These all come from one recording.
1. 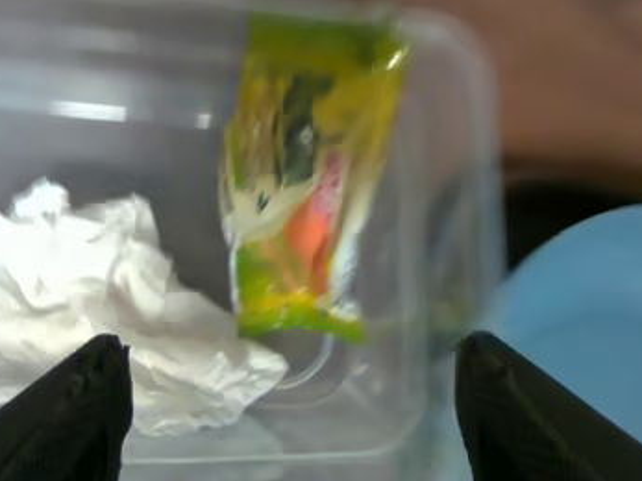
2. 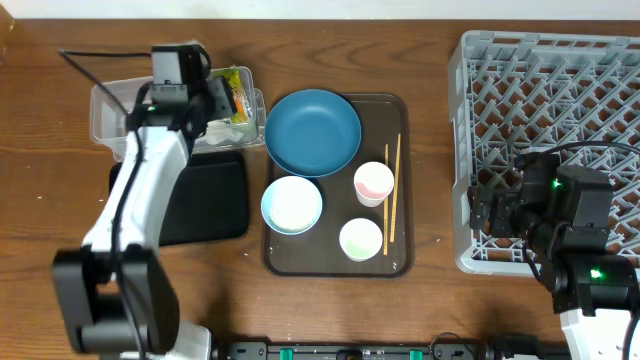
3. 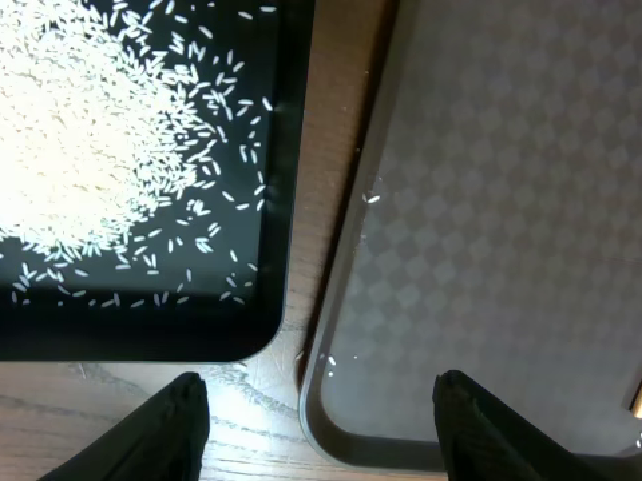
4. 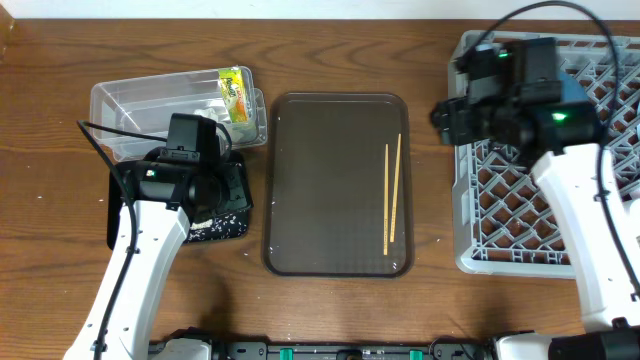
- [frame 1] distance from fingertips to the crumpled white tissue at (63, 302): 13.4 cm
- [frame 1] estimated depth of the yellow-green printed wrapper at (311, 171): 18.9 cm
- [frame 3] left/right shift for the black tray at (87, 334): left by 10.7 cm
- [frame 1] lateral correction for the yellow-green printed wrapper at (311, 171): right by 0.8 cm
